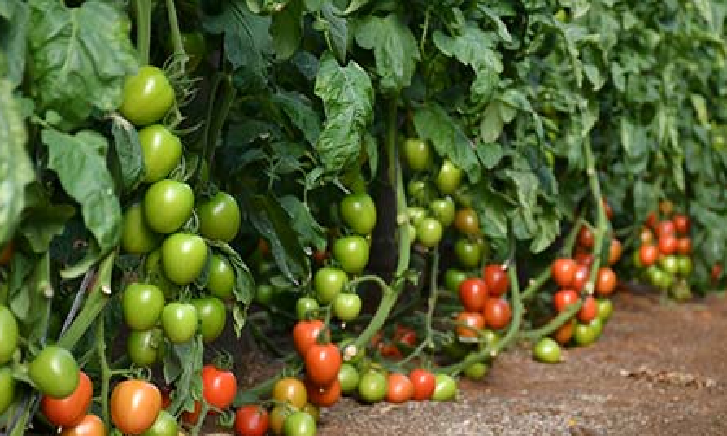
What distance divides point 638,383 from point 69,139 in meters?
2.35

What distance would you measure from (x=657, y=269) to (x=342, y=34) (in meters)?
2.65

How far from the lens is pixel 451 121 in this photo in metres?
2.80

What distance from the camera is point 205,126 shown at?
2250 mm

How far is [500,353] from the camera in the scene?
3.71 meters

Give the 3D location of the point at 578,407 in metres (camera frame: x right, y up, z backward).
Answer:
(0.53, -0.47, -3.20)

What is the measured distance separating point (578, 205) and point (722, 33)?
107cm

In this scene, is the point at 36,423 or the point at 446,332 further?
the point at 446,332

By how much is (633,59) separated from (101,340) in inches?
89.4

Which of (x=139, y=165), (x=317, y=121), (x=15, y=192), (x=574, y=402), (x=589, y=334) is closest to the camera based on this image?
(x=15, y=192)

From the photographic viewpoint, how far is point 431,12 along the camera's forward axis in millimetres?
2620

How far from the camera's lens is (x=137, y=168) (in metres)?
1.76

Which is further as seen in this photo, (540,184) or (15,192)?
(540,184)

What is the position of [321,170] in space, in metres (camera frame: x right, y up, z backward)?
(-0.08, 0.09, -2.42)

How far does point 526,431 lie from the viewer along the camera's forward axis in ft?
9.53

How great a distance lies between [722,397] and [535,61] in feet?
3.32

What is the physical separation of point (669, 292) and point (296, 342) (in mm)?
2609

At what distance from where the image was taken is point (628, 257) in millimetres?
4750

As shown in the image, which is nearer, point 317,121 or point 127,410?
point 127,410

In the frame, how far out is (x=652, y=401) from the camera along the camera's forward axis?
10.9 feet

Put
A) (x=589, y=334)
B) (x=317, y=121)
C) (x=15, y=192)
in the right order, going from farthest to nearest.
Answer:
(x=589, y=334) → (x=317, y=121) → (x=15, y=192)

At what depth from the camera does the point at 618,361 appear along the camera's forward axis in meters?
3.81

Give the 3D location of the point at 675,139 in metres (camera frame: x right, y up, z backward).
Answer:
(0.97, 0.25, -4.01)
